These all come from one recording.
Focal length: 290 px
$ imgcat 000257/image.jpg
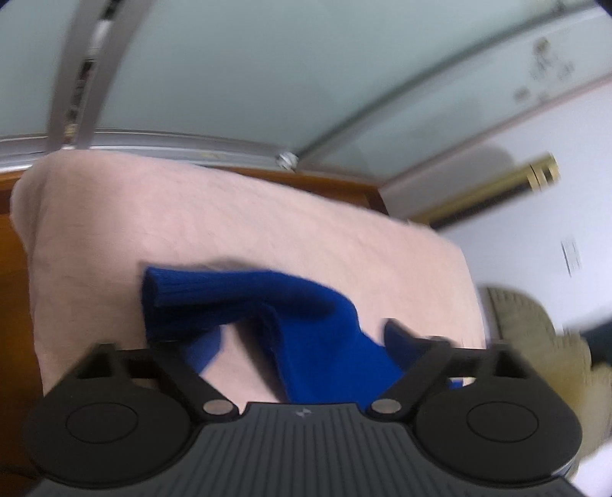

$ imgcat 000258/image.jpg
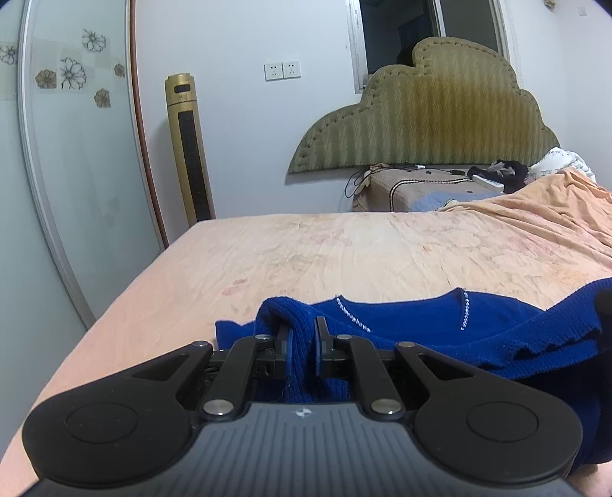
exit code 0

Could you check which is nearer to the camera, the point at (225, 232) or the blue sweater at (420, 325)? blue sweater at (420, 325)
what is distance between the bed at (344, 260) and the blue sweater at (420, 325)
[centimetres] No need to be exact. 20
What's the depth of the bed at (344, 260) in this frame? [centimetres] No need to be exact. 50
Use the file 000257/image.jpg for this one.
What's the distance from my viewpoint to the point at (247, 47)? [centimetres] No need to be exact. 44
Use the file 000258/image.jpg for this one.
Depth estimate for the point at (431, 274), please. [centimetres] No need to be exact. 44
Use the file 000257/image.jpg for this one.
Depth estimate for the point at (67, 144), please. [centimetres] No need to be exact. 53
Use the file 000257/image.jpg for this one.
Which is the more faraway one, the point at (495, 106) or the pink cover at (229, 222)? point at (495, 106)
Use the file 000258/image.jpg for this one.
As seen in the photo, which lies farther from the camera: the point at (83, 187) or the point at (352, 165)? point at (352, 165)
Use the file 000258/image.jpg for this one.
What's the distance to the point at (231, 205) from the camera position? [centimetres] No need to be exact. 143
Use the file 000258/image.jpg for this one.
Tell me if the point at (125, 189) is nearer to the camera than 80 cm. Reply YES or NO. NO
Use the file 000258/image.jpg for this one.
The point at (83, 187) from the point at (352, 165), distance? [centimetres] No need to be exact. 119
